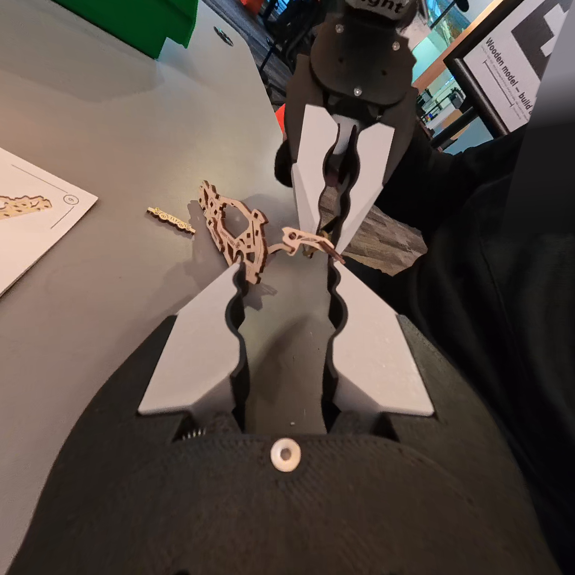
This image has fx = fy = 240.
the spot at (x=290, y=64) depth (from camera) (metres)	3.044
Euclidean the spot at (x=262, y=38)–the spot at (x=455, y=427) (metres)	4.589
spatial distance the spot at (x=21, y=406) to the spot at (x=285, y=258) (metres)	0.192
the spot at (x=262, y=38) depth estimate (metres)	3.195
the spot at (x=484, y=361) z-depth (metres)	0.205
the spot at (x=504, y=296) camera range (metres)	0.205
